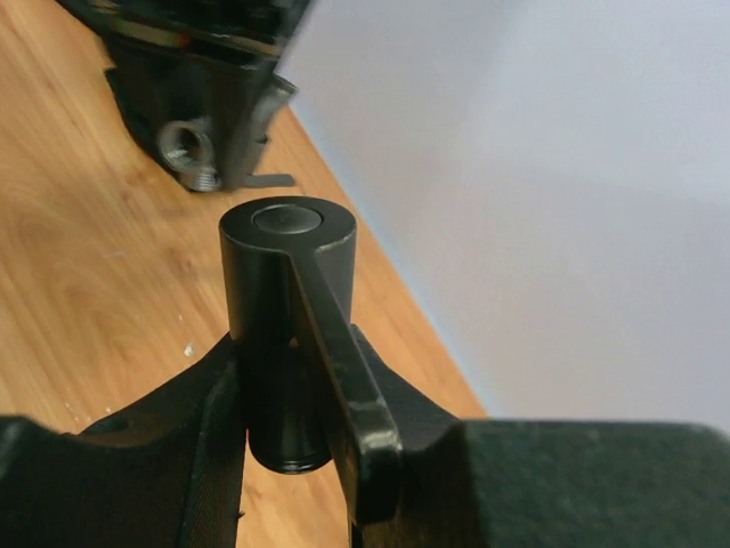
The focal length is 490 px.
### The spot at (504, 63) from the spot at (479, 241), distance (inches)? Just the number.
10.0

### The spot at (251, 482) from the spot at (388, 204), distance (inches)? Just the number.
21.0

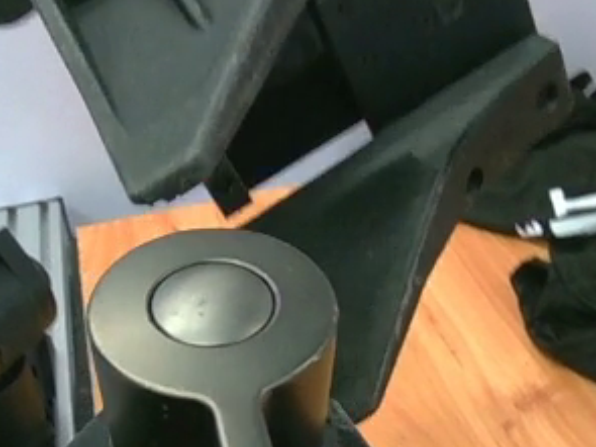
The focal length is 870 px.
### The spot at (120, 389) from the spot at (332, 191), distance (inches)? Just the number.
5.0

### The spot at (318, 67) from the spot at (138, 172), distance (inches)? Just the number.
4.0

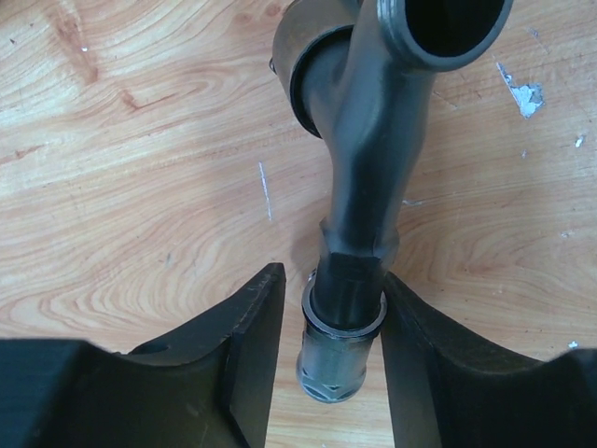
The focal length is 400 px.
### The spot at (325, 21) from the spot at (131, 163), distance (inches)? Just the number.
4.8

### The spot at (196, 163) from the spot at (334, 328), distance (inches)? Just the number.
3.5

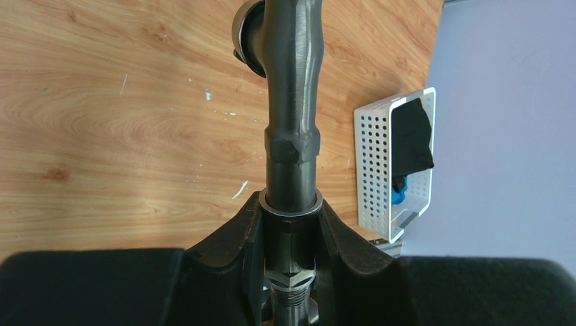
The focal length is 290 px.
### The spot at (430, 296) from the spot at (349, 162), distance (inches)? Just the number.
22.7

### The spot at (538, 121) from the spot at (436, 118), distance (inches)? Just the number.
9.1

